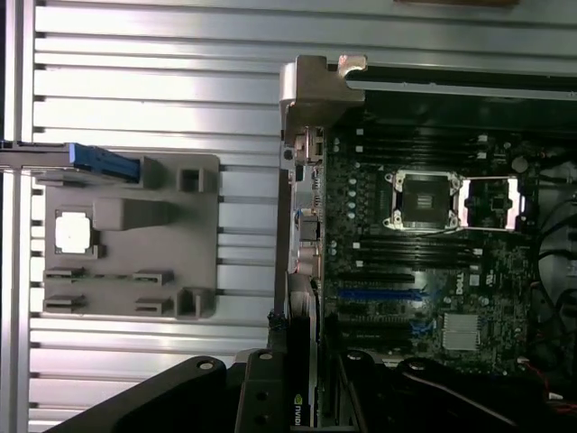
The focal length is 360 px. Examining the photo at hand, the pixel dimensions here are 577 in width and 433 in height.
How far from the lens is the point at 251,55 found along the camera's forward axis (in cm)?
45.1

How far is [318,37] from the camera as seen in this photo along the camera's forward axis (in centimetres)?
45.1

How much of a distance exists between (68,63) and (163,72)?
0.125 m

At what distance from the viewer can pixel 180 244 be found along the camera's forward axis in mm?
452

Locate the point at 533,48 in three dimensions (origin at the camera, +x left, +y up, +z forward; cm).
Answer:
(-31.6, 22.2, 45.1)

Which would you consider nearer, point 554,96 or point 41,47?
point 554,96

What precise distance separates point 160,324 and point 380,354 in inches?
11.14

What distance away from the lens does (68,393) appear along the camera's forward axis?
0.463 m

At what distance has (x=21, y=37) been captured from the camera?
450 millimetres

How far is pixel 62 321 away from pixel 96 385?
96 millimetres

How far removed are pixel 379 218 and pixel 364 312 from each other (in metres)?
0.118

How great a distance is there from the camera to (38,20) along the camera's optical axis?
451 millimetres

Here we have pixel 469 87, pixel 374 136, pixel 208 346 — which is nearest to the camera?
pixel 469 87

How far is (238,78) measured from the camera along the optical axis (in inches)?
17.80

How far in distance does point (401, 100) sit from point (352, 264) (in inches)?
7.91

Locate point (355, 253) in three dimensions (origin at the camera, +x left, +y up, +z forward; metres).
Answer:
(-0.083, -0.041, 0.435)

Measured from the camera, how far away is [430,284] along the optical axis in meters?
0.438

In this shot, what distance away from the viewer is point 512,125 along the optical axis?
1.359 feet

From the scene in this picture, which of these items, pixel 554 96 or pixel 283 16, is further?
pixel 283 16

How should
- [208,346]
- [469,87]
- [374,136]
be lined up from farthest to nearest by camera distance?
[208,346] > [374,136] > [469,87]

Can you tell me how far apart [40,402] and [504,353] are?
60.6 centimetres

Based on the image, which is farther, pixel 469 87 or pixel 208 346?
pixel 208 346

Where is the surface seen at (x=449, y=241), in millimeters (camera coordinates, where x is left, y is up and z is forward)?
(-200, -25, 436)
